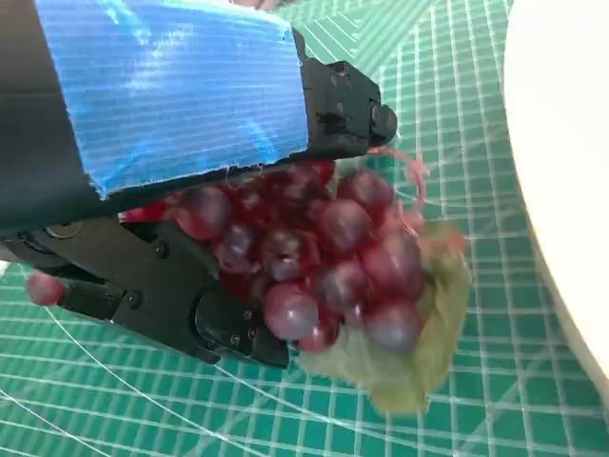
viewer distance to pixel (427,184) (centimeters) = 16
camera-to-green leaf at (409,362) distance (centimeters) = 12
